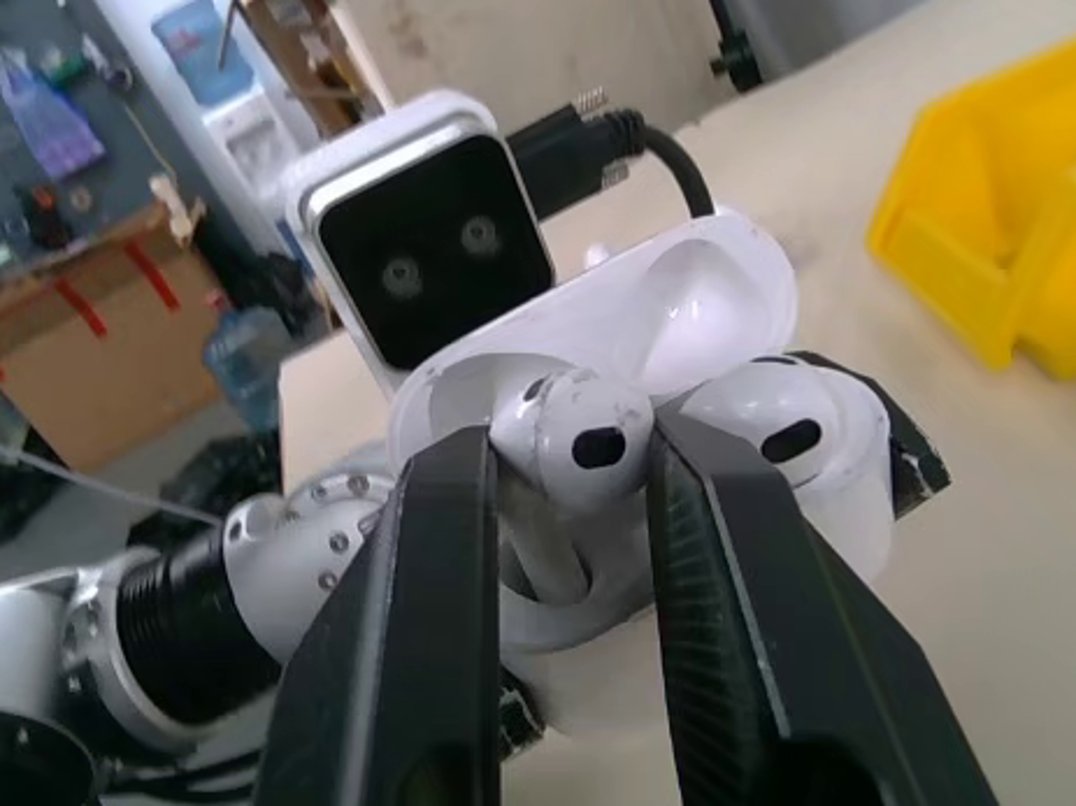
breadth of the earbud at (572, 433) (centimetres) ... 1.5
